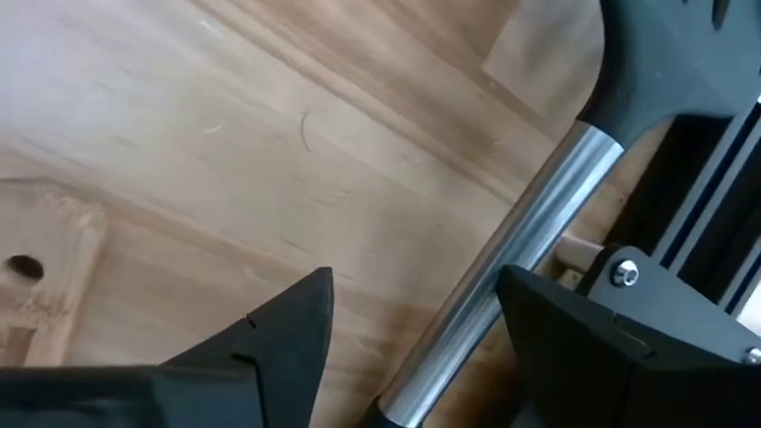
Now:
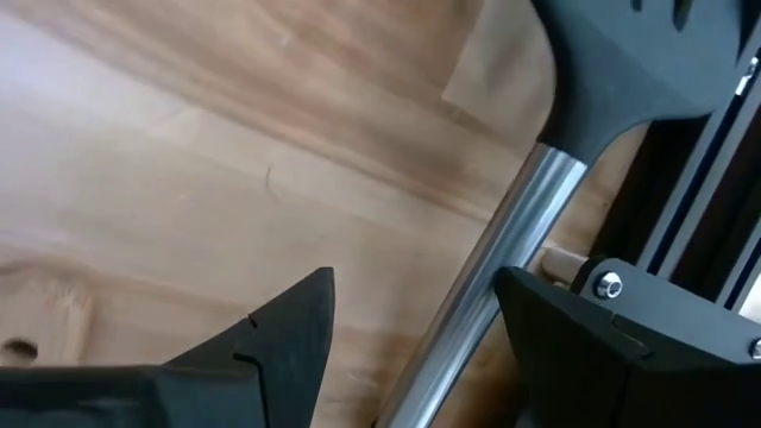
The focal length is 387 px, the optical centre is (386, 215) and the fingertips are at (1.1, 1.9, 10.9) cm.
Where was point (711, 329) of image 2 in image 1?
[711, 329]
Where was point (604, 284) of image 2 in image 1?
[621, 272]
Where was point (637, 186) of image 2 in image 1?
[657, 181]
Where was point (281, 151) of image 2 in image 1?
[319, 97]
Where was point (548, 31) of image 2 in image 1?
[602, 6]
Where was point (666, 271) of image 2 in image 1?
[677, 267]
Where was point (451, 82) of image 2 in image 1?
[491, 55]
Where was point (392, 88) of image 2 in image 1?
[437, 51]
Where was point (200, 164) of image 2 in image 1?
[237, 98]
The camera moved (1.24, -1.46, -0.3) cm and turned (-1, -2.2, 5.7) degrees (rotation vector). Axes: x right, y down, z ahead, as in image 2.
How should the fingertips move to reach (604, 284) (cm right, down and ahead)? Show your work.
In image 1: (621, 272)
Lens distortion: small
With the camera's turn undone = (621, 272) rotated by (1, 2.2, -5.7) degrees = (646, 242)
Disparity in x = 646 − 604 = 42 px
Pixels from centre = 646 − 386 = 260 px
Depth = (focal length × move right − pixels from centre × move ahead) / disparity = (387 × 1.24 − 260 × (-0.3)) / 42 = (479.88 − (-78)) / 42 = 557.88 / 42 = 13.3 cm
Right of the camera = (x − centre x) × depth / focal length = (604 − 386) × 13.3 / 387 = 7.5 cm
Down from the camera = (y − centre y) × depth / focal length = (284 − 215) × 13.3 / 387 = 2.4 cm
From the fingertips = (right, down, depth) − fingertips = (7.5, 2.4, 13.3) − (1.1, 1.9, 10.9) = (6.4, 0.5, 2.4) cm
Between the fingers? no
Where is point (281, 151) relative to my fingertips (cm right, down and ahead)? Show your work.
In image 1: (319, 97)
Lens distortion: small
With the camera's turn undone = (319, 97) rotated by (1, 2.2, -5.7) degrees = (322, 97)
Disparity in y = 97 − 151 = -54 px
Pixels from centre = 97 − 215 = -118 px
Depth = (focal length × move down − pixels from centre × move ahead) / disparity = (387 × (-1.46) − (-118) × (-0.3)) / (-54) = (-565.02 − 35.4) / (-54) = -600.42 / (-54) = 11.1 cm
Right of the camera = (x − centre x) × depth / focal length = (281 − 386) × 11.1 / 387 = -3.0 cm
Down from the camera = (y − centre y) × depth / focal length = (151 − 215) × 11.1 / 387 = -1.8 cm
From the fingertips = (right, down, depth) − fingertips = (-3.0, -1.8, 11.1) − (1.1, 1.9, 10.9) = (-4.1, -3.7, 0.2) cm
Between the fingers? no
